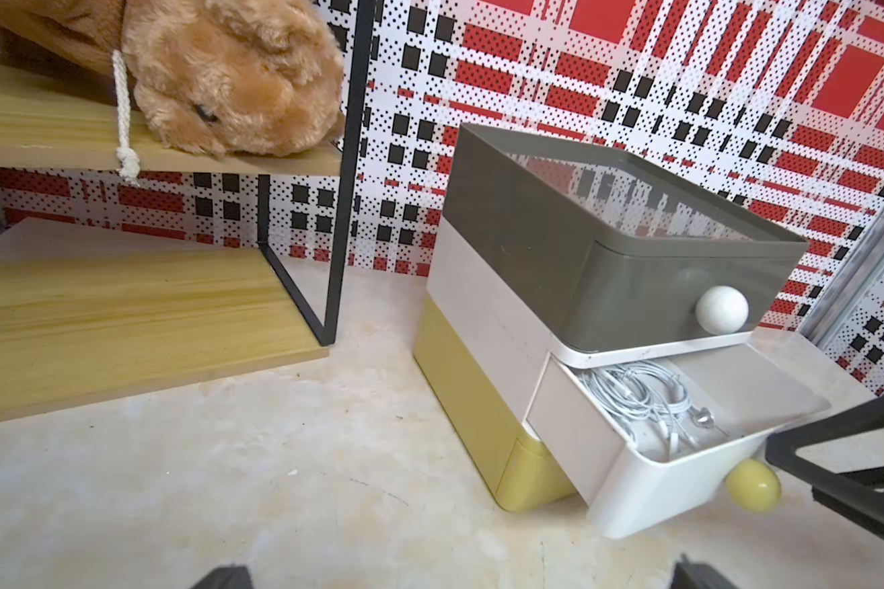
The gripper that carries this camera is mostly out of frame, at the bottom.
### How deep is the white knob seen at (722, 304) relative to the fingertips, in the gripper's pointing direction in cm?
around 19.3 centimeters

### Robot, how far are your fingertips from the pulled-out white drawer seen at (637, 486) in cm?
around 17.0 centimeters

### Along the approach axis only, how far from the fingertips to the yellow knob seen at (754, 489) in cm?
around 13.3 centimeters

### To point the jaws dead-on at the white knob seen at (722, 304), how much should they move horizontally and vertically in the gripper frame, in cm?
16.2 centimeters right and 2.4 centimeters down

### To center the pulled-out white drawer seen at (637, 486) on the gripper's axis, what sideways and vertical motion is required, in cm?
9.3 centimeters right and 8.6 centimeters down

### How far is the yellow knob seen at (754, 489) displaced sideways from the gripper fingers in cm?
17.1 centimeters right

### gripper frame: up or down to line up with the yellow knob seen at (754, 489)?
down

